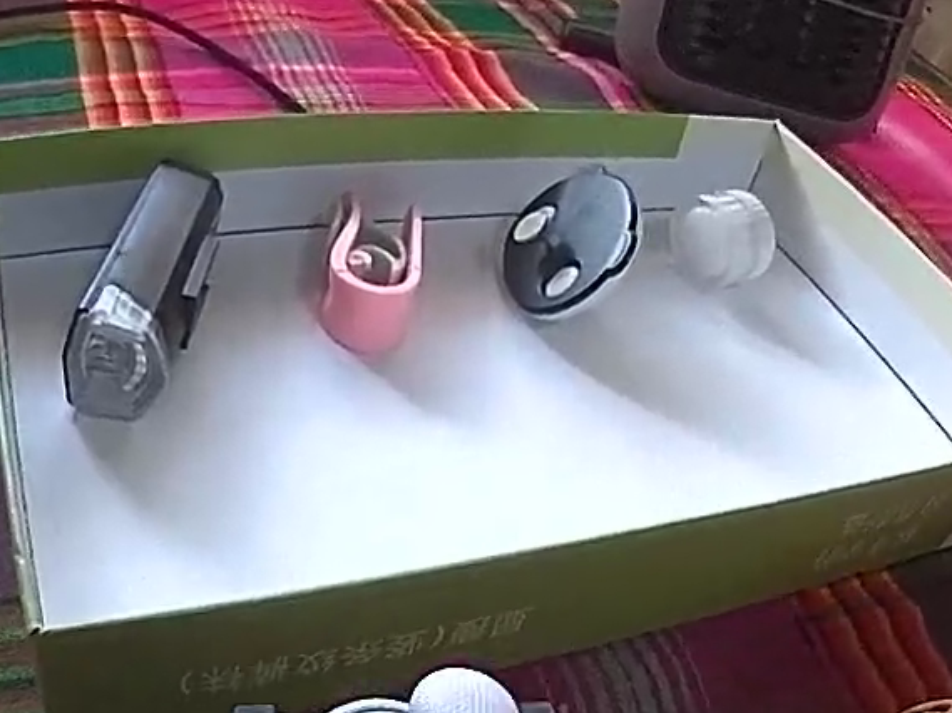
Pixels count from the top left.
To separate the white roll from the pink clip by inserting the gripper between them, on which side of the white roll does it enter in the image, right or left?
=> left
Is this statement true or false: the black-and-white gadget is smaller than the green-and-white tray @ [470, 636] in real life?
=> true
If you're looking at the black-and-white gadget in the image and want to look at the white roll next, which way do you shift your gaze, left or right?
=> right
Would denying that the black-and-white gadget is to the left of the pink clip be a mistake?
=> no
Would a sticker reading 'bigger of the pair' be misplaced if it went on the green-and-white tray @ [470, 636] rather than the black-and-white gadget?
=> no
